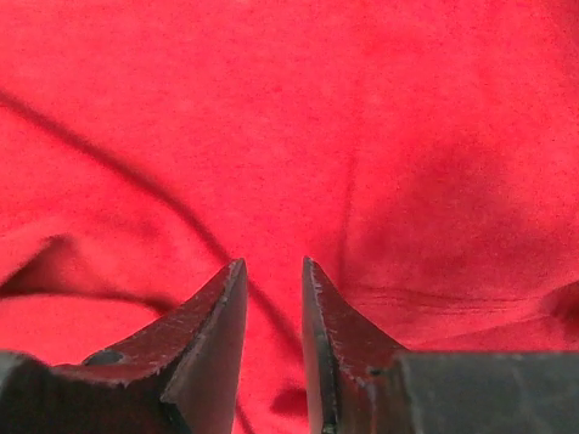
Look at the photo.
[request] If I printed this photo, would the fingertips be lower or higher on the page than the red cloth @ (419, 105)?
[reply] lower
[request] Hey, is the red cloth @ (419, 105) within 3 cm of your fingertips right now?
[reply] no
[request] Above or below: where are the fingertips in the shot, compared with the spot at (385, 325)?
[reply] above
